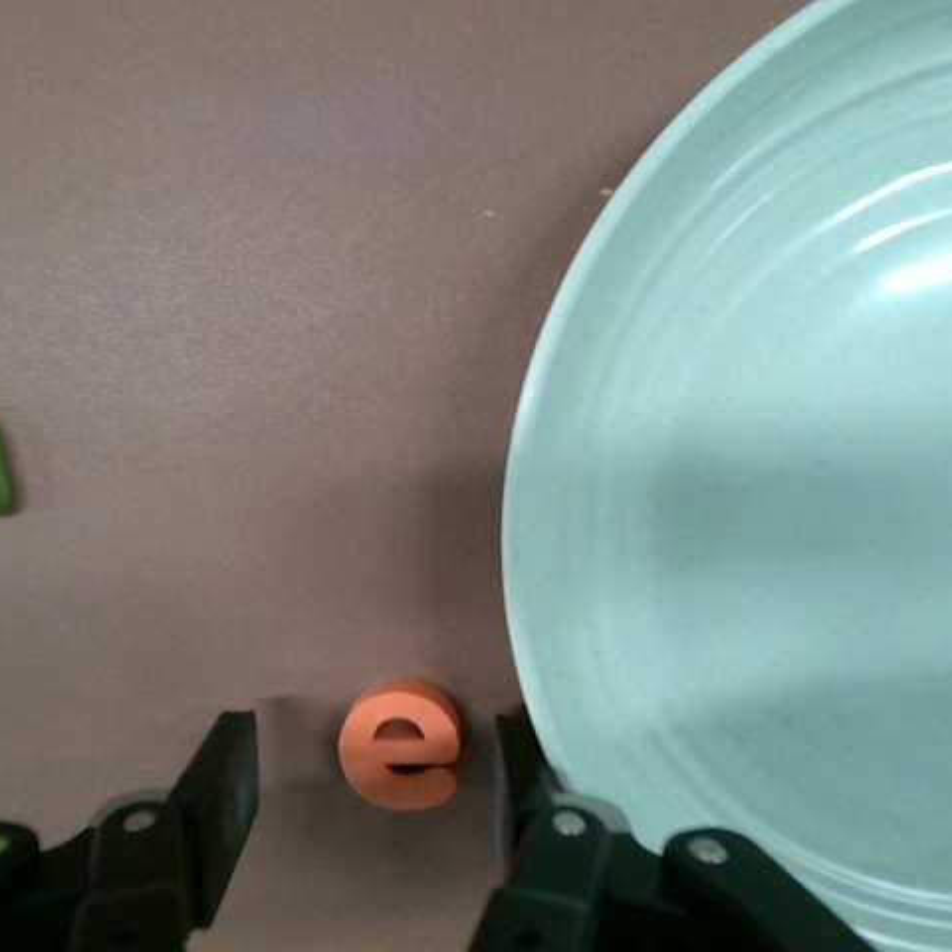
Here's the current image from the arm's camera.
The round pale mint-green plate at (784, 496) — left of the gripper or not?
No.
